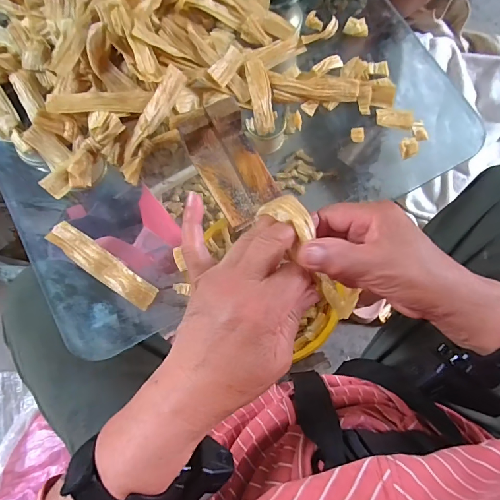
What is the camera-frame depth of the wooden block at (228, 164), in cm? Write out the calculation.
Edges: (197, 109), (252, 221)
Real size across the view ≈ 12.2 cm
Apparent size = √((252 - 197)² + (221 - 109)²) = 125 px
Focal length ≈ 370 px
Depth = focal length · real size / apparent size = 370 · 12.2 / 125 = 36.1 cm
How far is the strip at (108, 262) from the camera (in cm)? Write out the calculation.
Edges: (53, 228), (152, 303)
Real size across the view ≈ 12.4 cm
Apparent size = √((152 - 53)² + (303 - 228)²) = 124 px
Depth = focal length · real size / apparent size = 370 · 12.4 / 124 = 37.0 cm
